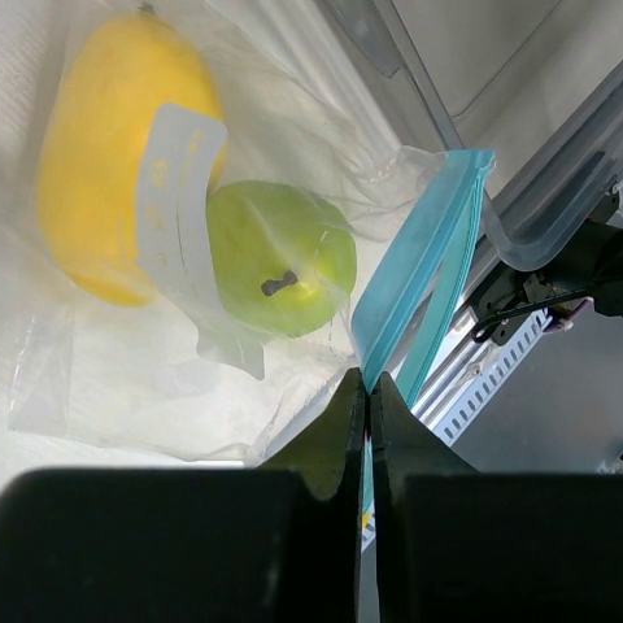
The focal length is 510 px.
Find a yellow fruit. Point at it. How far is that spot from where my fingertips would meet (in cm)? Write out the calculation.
Where the fingertips would meet: pixel (371, 382), depth ≈ 14.9 cm
Yellow fruit: pixel (135, 65), depth ≈ 22.5 cm
Forward = object depth - fingertip depth = 22.5 - 14.9 = 7.6 cm
Right of the fingertips ≈ -10.7 cm
Down from the fingertips ≈ -13.2 cm
Straight-line distance = √(forward² + right² + down²) = √(7.6² + (-10.7)² + (-13.2)²) = 18.6 cm
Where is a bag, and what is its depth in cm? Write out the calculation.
Location: (230, 253)
Edge pixels: (209, 458), (279, 67)
Apparent span = √((279 - 209)² + (458 - 67)²) = 397 px
True span ≈ 23.7 cm
Depth = focal length × true span / apparent span = 510 × 23.7 / 397 = 30.4 cm
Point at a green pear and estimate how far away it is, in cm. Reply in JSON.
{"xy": [282, 245], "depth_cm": 29.6}
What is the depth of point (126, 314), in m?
0.266
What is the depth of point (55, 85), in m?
0.213
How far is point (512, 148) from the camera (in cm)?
39.6
